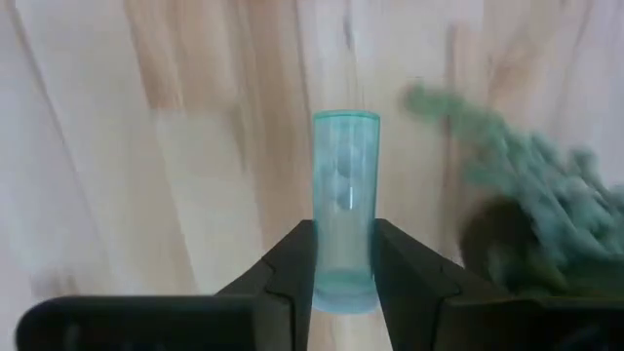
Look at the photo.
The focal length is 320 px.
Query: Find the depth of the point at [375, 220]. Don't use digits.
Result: One hundred four millimetres
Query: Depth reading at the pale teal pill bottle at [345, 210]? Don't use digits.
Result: Ninety-seven millimetres
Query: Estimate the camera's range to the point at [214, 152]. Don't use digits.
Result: One hundred sixty-seven millimetres
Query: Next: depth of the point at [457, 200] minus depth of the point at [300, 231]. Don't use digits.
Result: One hundred two millimetres
